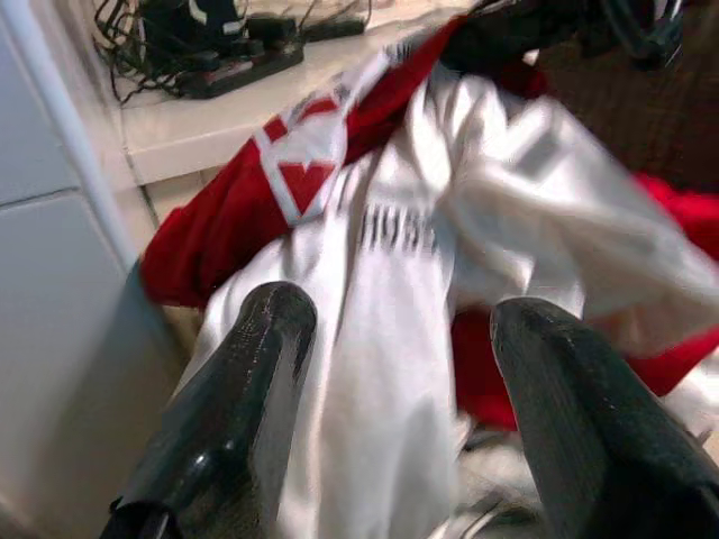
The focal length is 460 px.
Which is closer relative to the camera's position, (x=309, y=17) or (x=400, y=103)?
(x=400, y=103)

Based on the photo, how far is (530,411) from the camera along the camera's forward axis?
3.26 inches

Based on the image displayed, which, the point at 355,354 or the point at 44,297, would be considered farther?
the point at 44,297

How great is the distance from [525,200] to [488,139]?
0.04m

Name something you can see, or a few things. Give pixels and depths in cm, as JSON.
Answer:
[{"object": "white garment", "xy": [382, 291], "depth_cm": 18.9}]

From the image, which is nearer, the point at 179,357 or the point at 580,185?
the point at 580,185

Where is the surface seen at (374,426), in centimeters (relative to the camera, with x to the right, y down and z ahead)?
(0.5, 5.6, 16.5)

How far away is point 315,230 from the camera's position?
0.21m

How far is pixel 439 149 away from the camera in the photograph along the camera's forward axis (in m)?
0.22

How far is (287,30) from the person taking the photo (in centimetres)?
70.7

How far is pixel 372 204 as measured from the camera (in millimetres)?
204

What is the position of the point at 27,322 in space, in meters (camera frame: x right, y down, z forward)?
(-0.193, 0.029, 0.263)

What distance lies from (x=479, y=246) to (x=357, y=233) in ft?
0.17

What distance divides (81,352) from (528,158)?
28.8 centimetres

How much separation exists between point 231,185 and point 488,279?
0.13m

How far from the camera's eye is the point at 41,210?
236 mm

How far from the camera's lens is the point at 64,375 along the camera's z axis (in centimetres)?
29.4

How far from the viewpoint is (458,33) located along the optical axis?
253mm
